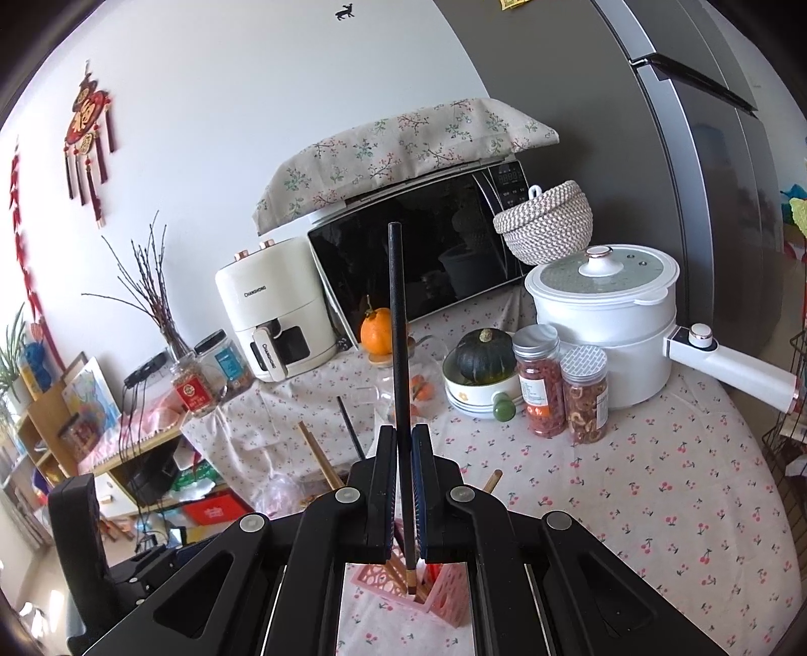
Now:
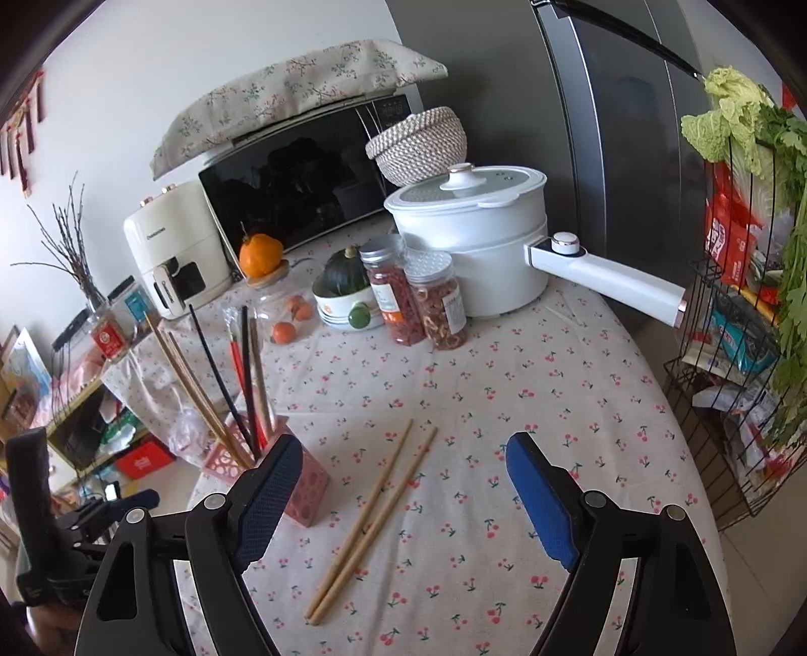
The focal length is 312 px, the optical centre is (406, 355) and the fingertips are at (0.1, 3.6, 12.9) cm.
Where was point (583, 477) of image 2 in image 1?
[712, 561]
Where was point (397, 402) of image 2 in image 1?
[546, 500]
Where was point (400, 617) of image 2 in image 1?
out of view
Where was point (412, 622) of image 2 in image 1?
out of view
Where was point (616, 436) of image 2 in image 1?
[737, 520]
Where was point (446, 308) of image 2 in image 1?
[598, 405]
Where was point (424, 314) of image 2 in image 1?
[574, 409]
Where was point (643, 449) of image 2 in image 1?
[757, 528]
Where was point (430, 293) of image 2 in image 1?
[584, 391]
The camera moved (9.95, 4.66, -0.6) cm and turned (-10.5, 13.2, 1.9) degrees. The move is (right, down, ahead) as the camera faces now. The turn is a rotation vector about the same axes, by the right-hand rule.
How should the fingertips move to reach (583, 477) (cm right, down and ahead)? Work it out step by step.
In image 1: (712, 561)
Lens distortion: too large to triangulate
Depth by eye ~ 23.1 cm
Right of the camera ~ 15.9 cm
Down from the camera ~ 11.0 cm
From the fingertips = (right, down, depth) - fingertips = (15.9, 11.0, 23.1) - (0.1, 3.6, 12.9) = (15.8, 7.4, 10.2) cm
Between the fingers? no
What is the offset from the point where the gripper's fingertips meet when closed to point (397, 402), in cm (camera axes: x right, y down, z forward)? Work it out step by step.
In image 1: (546, 500)
Lens distortion: too large to triangulate
Depth by eye ~ 36.5 cm
Right of the camera = (x - centre x) * depth / focal length = (397 - 406) * 36.5 / 312 = -1.1 cm
Down from the camera = (y - centre y) * depth / focal length = (402 - 355) * 36.5 / 312 = 5.5 cm
From the fingertips = (right, down, depth) - fingertips = (-1.1, 5.5, 36.5) - (0.1, 3.6, 12.9) = (-1.2, 1.9, 23.6) cm
Between the fingers? no
